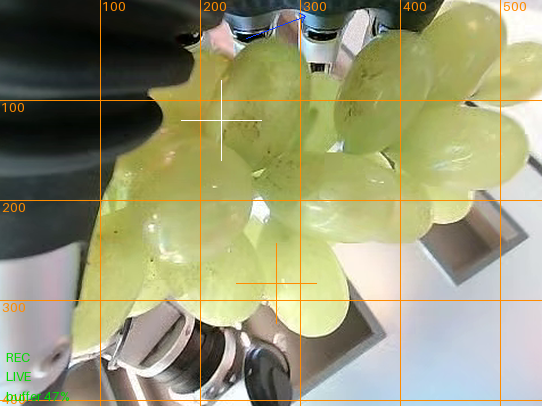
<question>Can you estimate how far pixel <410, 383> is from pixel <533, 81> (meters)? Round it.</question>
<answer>Roughly 1.08 m.</answer>
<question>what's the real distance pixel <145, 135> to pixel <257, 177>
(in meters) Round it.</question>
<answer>Roughly 0.04 m.</answer>
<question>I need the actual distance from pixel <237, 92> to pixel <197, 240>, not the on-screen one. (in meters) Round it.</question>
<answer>Roughly 0.04 m.</answer>
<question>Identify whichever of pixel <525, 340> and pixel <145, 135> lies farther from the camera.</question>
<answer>Pixel <525, 340>.</answer>
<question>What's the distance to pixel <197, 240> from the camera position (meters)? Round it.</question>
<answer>Roughly 0.08 m.</answer>
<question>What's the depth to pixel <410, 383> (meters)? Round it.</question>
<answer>Roughly 1.00 m.</answer>
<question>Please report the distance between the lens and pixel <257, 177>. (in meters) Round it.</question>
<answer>Roughly 0.10 m.</answer>
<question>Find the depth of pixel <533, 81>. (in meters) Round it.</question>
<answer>Roughly 0.11 m.</answer>
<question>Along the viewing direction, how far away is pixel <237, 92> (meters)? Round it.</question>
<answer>Roughly 0.09 m.</answer>
